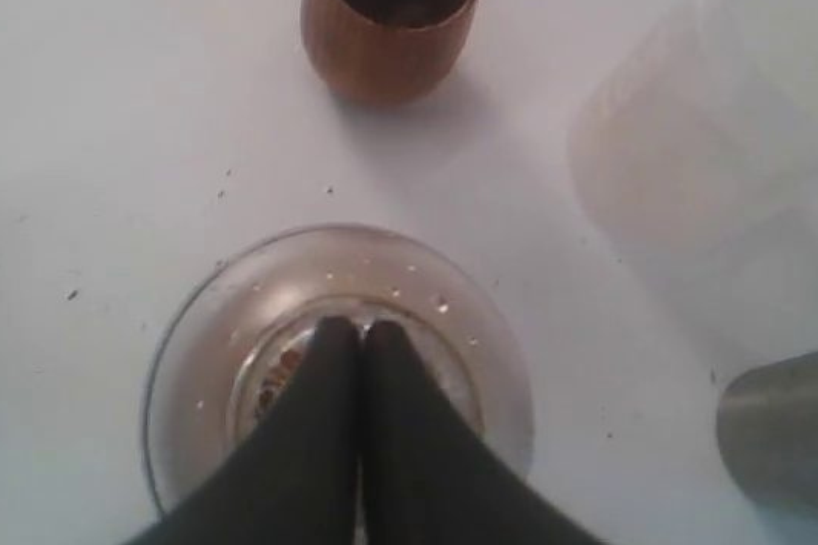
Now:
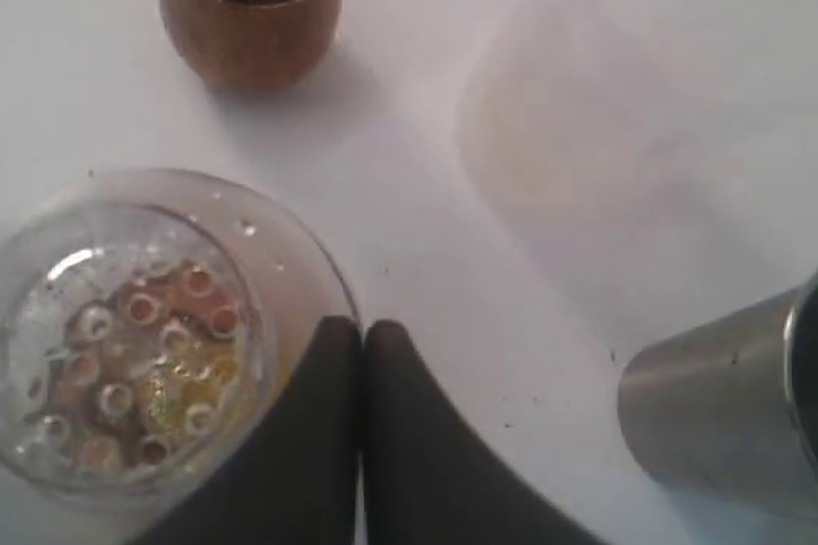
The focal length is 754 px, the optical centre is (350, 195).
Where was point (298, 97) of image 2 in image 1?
[417, 111]
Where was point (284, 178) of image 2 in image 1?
[402, 188]
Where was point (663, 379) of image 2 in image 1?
[766, 404]
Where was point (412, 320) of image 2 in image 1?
[519, 329]
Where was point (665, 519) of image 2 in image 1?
[756, 537]
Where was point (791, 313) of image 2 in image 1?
out of view
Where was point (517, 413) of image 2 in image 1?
[618, 426]
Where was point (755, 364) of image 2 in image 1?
out of view
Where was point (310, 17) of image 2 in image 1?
[448, 41]
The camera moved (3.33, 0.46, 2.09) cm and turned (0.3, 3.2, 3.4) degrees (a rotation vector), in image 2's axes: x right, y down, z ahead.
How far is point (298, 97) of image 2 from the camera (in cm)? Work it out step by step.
Same point in image 1: (417, 111)
Lens distortion: small
With the camera's turn undone = (417, 111) rotated by (-0.3, -3.2, -3.4) degrees = (370, 113)
Shift in x = 370 - 298 = 72 px
Pixels from centre = 370 - 350 = 20 px
Depth = (focal length × move right - pixels from centre × move ahead) / shift = (754 × 3.33 - 20 × 2.09) / 72 = (2510.82 - 41.8) / 72 = 2469.02 / 72 = 34.3 cm
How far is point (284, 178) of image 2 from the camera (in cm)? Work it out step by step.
Same point in image 1: (402, 188)
Lens distortion: small
With the camera's turn undone = (402, 188) rotated by (-0.3, -3.2, -3.4) degrees = (359, 190)
Shift in x = 359 - 284 = 75 px
Pixels from centre = 359 - 350 = 9 px
Depth = (focal length × move right - pixels from centre × move ahead) / shift = (754 × 3.33 - 9 × 2.09) / 75 = (2510.82 - 18.81) / 75 = 2492.01 / 75 = 33.2 cm
